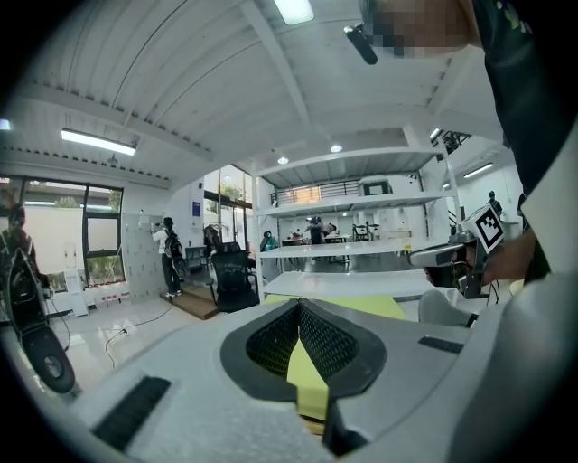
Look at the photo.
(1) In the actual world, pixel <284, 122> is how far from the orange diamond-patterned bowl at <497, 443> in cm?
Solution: I can't spot any orange diamond-patterned bowl.
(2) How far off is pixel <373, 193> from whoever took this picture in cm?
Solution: The depth is 116 cm.
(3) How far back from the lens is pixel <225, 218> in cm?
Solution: The depth is 503 cm.
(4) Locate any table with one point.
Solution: <361, 306>
